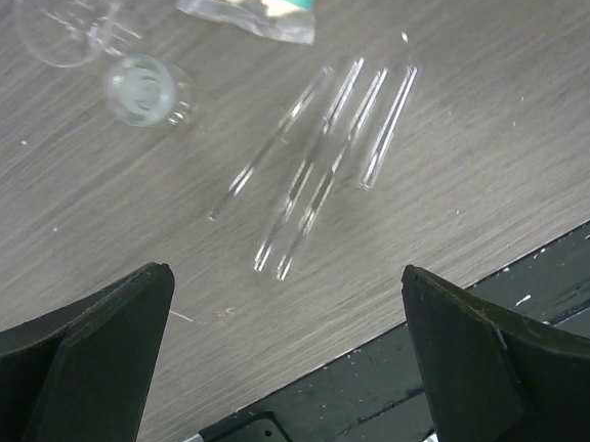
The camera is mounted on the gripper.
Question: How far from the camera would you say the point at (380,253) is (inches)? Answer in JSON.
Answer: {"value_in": 12.5}

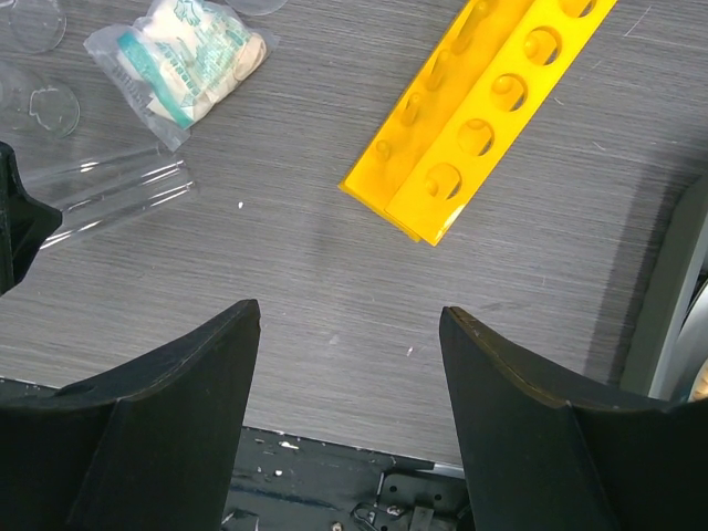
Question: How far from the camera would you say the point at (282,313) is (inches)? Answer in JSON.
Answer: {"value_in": 14.4}

